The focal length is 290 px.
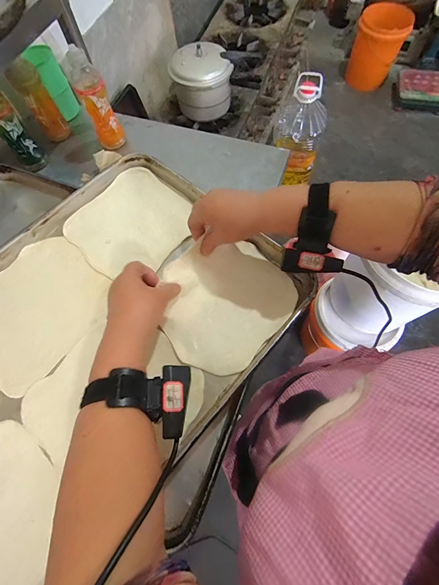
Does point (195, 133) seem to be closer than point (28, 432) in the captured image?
No

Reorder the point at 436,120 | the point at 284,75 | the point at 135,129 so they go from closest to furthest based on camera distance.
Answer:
1. the point at 135,129
2. the point at 284,75
3. the point at 436,120

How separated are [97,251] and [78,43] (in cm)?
56.2

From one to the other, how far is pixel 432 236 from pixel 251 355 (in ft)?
0.770

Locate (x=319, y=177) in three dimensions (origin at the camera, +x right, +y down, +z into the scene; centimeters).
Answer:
(57.9, -66.6, 167.8)

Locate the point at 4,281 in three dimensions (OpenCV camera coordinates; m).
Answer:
(-0.331, -0.016, 0.445)

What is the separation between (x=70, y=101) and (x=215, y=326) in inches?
32.85

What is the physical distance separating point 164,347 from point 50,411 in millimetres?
162

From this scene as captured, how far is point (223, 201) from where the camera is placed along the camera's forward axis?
351 millimetres

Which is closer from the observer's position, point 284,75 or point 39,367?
point 39,367

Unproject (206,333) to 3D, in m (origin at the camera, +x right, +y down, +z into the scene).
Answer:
(-0.018, 0.057, 0.403)

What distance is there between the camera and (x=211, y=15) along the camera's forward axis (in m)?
1.831

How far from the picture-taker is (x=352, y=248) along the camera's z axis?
324 millimetres

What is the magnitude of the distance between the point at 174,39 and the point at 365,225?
1.804 metres

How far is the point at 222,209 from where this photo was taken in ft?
1.160

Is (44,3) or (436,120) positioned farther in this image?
(436,120)

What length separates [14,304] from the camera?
17.00 inches

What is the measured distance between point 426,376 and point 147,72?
1641 millimetres

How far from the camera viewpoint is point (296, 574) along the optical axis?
0.611ft

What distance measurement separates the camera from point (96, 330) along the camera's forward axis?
41.1 cm

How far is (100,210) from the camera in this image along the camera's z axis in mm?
489

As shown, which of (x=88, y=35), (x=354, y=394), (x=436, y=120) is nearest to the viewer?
(x=354, y=394)

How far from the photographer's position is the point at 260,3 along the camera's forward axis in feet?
5.914
